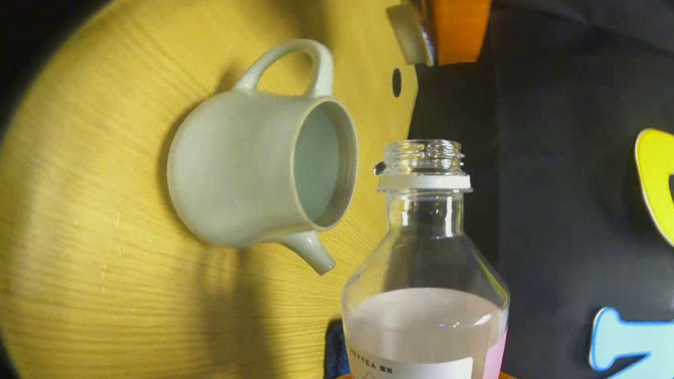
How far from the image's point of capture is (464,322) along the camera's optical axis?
2.67 inches

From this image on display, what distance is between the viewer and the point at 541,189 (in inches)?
15.22

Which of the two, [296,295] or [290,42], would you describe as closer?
[290,42]

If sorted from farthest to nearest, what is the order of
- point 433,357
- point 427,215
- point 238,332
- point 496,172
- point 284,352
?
point 496,172
point 284,352
point 238,332
point 427,215
point 433,357

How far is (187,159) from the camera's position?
0.11 metres

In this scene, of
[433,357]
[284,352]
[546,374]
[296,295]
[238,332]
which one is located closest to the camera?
[433,357]

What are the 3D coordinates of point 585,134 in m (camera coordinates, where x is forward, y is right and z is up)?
(0.394, 0.439, 0.150)

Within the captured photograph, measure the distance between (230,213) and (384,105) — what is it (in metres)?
0.36

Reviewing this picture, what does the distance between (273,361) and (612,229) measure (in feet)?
1.67

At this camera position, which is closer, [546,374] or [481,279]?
[481,279]

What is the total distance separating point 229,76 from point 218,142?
0.08 meters

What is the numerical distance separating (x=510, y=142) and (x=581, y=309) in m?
0.34

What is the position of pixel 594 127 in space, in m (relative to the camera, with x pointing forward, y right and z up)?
(0.392, 0.464, 0.175)

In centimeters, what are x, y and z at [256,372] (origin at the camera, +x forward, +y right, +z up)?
(16.1, -6.7, -13.4)

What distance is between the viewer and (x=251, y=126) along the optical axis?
102 mm

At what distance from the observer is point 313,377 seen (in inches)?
8.73

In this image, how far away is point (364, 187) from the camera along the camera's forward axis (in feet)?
1.21

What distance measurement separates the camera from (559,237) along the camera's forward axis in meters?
0.34

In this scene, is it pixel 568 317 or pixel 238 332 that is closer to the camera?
pixel 238 332

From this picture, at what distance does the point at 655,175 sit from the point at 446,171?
22.14 inches

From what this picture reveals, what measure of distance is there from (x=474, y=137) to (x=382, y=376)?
19.97 inches

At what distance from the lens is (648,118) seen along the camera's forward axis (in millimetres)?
345

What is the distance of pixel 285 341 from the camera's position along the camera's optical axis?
20.0cm
